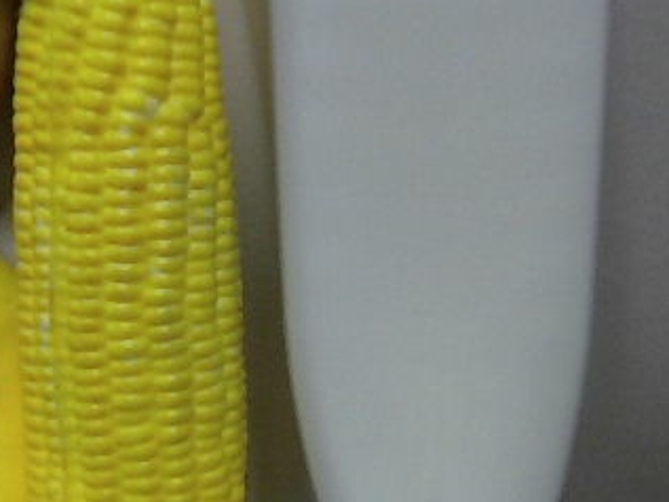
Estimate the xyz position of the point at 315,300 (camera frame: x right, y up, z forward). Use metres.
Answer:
(-0.002, -0.006, 0.115)

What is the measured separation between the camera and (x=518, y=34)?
10.9 cm

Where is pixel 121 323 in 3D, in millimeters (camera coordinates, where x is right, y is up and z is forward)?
(-46, -16, 213)

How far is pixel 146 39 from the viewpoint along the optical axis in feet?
0.664

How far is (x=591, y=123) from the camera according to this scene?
111 millimetres

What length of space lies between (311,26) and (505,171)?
0.027 metres

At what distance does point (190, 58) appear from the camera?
20.9 centimetres

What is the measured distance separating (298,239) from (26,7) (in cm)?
12.3

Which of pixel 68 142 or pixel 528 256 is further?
pixel 68 142

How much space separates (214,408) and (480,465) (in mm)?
118

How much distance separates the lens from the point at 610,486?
262 millimetres

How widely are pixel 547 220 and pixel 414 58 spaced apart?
0.079ft

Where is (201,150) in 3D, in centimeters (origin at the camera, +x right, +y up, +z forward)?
(-2.9, 2.2, 21.2)

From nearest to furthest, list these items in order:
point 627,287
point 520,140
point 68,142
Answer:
1. point 520,140
2. point 68,142
3. point 627,287

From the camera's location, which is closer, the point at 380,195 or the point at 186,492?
the point at 380,195

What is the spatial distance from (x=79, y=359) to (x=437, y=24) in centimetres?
13.6

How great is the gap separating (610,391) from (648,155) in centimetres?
6.3

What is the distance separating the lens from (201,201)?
21.4 cm

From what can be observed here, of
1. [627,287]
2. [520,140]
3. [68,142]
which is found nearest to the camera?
[520,140]

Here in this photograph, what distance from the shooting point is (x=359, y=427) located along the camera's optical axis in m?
0.116

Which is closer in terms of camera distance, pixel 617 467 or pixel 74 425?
pixel 74 425

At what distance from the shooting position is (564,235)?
11.3 centimetres

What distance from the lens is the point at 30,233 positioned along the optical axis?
0.708ft
